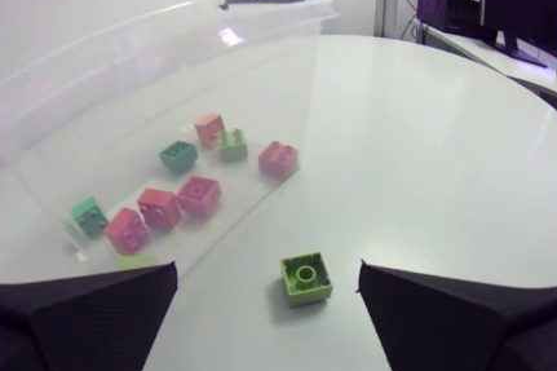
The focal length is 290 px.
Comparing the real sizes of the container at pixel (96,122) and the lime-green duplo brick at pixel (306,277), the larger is the container.
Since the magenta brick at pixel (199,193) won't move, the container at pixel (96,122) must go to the right in the image to meet it.
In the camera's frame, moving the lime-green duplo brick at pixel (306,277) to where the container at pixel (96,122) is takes 102 mm to the left, 92 mm up and 105 mm back.
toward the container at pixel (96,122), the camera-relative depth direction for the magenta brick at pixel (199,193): closer
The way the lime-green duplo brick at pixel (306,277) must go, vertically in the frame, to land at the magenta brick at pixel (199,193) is up.
